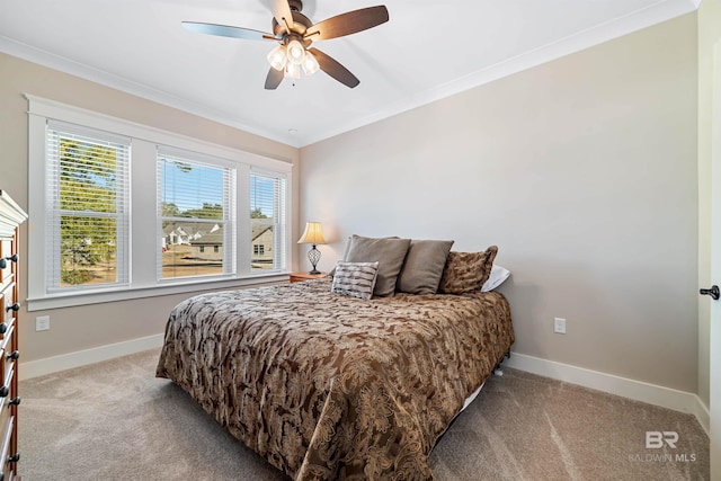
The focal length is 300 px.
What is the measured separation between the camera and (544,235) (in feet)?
8.07

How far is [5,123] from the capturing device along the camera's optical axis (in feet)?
7.60

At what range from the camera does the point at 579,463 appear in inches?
58.1

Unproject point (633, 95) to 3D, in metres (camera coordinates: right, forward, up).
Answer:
(1.92, 2.10, 1.02)

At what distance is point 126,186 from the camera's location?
2941mm

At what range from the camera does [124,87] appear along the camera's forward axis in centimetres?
287

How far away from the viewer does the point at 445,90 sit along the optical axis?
2971 mm

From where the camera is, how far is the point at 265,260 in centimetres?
424

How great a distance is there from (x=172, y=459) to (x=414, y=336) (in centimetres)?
137

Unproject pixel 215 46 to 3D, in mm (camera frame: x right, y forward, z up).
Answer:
(-1144, 2359, 1531)

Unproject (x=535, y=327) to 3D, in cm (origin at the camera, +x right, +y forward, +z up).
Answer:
(146, 249, -72)

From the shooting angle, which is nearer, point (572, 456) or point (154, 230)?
point (572, 456)

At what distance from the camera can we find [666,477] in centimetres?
139

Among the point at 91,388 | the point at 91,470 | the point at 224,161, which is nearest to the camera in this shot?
the point at 91,470

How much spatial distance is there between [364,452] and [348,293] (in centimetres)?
132

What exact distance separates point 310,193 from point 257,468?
346 centimetres

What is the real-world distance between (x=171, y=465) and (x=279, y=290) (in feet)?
4.02

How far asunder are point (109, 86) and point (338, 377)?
3.44m

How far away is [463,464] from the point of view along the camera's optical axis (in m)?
1.47

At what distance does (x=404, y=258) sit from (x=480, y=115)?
1.54 meters

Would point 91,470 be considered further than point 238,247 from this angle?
No

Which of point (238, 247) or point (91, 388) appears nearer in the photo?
point (91, 388)

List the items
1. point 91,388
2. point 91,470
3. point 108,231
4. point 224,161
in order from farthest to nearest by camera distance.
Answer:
point 224,161, point 108,231, point 91,388, point 91,470
